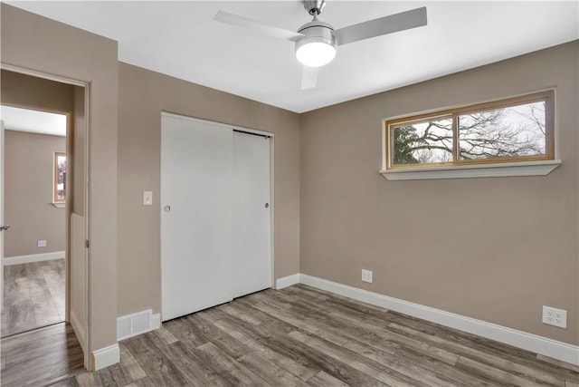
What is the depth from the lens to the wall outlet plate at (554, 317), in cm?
211.7
